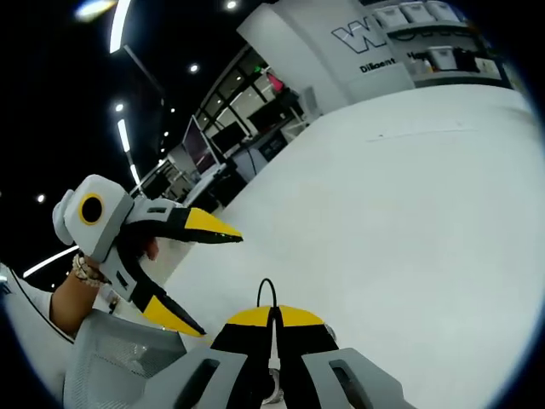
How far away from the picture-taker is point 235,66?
8.797 ft

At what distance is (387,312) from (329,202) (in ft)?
0.687

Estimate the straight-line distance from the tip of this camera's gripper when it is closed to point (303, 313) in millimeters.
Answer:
41

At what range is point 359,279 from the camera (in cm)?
16.7

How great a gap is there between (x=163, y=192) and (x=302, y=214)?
3611 mm

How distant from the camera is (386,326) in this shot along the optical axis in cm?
11.3

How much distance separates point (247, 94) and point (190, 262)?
3.790 meters

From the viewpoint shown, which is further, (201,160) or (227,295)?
(201,160)

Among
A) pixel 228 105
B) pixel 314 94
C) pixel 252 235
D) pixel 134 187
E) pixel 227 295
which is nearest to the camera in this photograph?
pixel 227 295

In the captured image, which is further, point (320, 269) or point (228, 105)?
point (228, 105)

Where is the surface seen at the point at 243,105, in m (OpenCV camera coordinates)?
(-0.703, -2.420, 3.380)

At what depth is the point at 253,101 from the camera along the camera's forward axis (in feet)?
10.563

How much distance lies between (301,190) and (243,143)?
2.597 meters

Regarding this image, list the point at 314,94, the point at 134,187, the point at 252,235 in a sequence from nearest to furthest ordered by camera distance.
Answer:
the point at 252,235
the point at 314,94
the point at 134,187

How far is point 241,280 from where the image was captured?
27.8 cm

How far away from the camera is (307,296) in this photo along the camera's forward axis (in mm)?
189

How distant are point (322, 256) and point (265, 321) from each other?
15.8cm

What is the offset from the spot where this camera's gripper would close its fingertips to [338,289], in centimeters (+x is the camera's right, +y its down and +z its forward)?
(6.4, 1.8, 4.9)

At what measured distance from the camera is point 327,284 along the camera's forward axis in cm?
18.8

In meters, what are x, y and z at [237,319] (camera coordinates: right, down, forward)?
(-0.019, 0.052, 0.079)

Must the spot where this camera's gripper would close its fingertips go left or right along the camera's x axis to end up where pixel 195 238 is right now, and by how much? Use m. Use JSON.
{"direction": "left", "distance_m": 0.068}

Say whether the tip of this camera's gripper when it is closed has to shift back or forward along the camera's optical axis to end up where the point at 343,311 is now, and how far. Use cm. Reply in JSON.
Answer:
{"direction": "forward", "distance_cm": 2.5}

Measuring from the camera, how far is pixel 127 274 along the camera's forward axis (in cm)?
11.3

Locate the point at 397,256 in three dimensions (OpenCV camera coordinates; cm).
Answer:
(12.9, 4.4, 15.5)

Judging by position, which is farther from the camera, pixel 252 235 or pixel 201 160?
pixel 201 160

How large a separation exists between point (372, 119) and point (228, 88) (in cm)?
390.5

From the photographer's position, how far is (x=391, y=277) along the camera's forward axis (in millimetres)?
145
